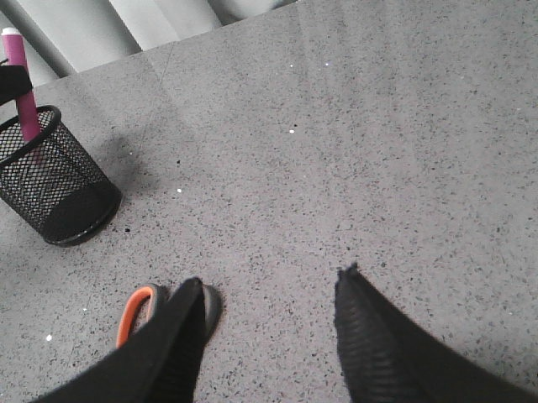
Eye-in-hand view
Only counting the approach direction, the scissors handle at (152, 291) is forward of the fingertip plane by 16.7 cm.
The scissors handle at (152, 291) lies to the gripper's left.
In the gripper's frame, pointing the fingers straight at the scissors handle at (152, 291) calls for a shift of 8.8 cm to the left and 10.7 cm down.
